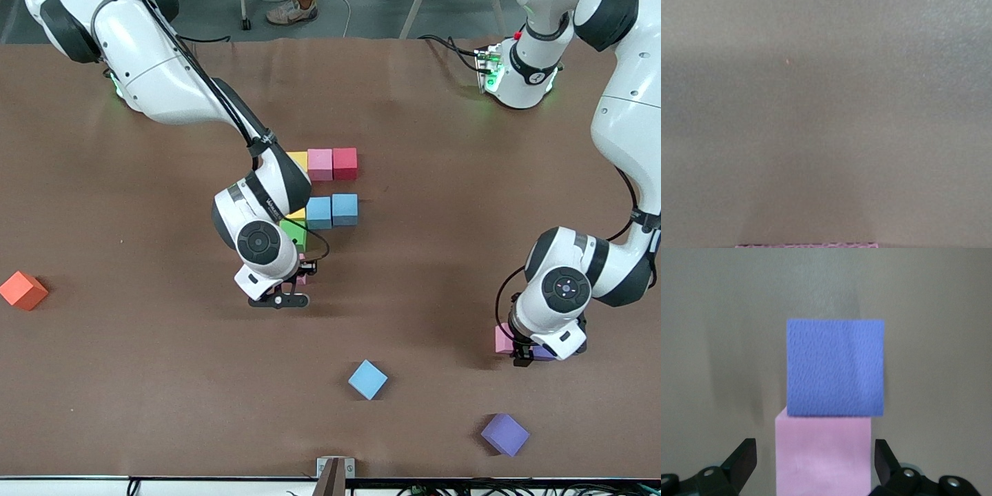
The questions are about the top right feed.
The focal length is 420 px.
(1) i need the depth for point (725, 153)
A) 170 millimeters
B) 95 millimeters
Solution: A
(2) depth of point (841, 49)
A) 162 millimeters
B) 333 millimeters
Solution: A
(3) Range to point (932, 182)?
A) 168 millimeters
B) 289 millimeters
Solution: A
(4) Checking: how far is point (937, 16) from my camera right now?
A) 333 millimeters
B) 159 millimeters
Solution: B
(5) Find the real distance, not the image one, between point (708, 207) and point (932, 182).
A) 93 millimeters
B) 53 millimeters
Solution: A
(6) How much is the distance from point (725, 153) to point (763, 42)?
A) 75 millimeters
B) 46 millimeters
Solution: B
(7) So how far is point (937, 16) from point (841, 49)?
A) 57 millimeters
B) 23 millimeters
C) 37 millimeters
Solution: C
